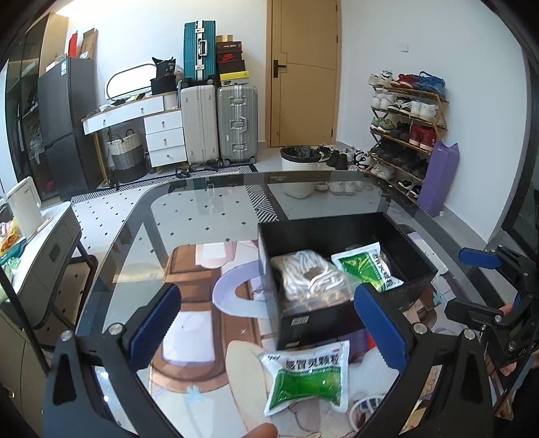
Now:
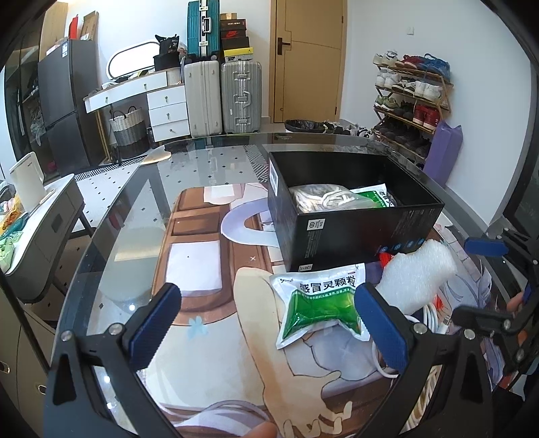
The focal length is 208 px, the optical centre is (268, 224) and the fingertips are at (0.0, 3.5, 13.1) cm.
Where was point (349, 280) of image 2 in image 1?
[333, 358]
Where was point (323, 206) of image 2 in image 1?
[310, 293]
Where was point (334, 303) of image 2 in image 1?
[316, 382]
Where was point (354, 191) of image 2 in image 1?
[347, 256]
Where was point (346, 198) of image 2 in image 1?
[334, 281]
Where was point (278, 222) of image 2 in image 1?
[268, 291]
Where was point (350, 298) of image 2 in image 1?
[332, 376]
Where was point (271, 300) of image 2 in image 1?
[260, 373]
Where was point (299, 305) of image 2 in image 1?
[285, 383]
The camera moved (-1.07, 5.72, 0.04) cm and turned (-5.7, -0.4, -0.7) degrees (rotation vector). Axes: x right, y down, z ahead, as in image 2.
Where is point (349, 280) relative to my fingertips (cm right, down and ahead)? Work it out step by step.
Match in image 1: (333, 358)
Lens distortion: too large to triangulate
Depth ~ 15.7 cm
Right of the camera ~ 6.7 cm
Down from the camera ~ 4.6 cm
Offset = (right, down, depth) - fingertips = (6.7, 4.6, 15.7) - (0.0, 3.5, 13.1) = (6.7, 1.1, 2.6) cm
Between the fingers? no
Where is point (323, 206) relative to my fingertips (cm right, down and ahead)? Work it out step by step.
Match in image 1: (310, 293)
Lens distortion: too large to triangulate
Depth ~ 17.2 cm
Right of the camera ~ 4.7 cm
Down from the camera ~ -1.5 cm
Offset = (right, down, depth) - fingertips = (4.7, -1.5, 17.2) - (0.0, 3.5, 13.1) = (4.7, -5.0, 4.1) cm
Between the fingers? no
